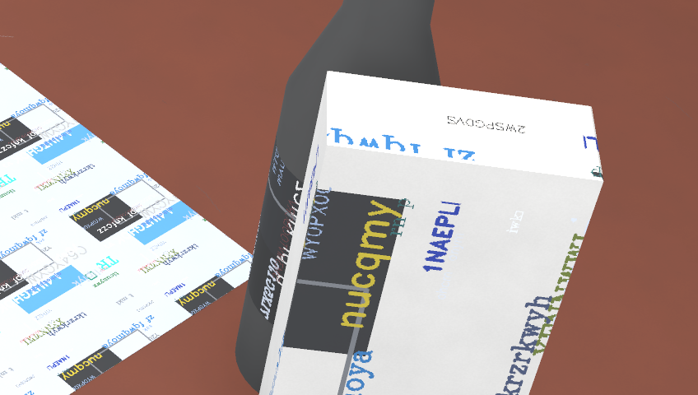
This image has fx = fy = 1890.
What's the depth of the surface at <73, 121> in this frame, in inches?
34.2
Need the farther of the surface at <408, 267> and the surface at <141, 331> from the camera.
surface at <141, 331>
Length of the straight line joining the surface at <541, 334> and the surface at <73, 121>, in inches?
11.4
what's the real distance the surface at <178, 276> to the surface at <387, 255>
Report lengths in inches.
7.1
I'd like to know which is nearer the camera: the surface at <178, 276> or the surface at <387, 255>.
surface at <387, 255>
